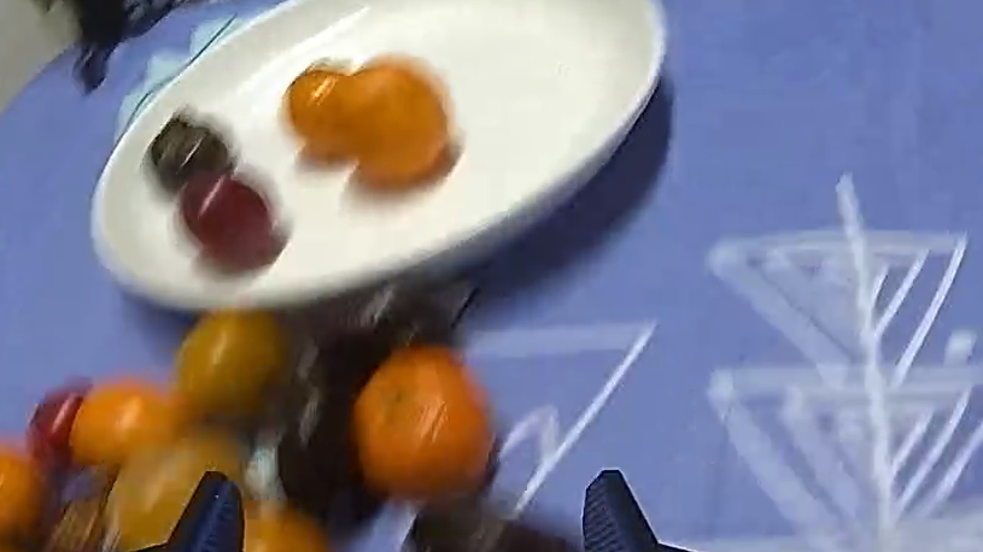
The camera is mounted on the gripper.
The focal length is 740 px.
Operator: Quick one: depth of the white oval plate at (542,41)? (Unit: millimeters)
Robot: That's 334 mm.
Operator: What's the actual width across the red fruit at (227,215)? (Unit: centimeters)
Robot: Looks like 3.0 cm.
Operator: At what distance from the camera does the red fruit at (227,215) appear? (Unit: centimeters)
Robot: Around 26.4 cm.
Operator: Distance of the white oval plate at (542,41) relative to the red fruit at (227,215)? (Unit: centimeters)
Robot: roughly 17.2 cm
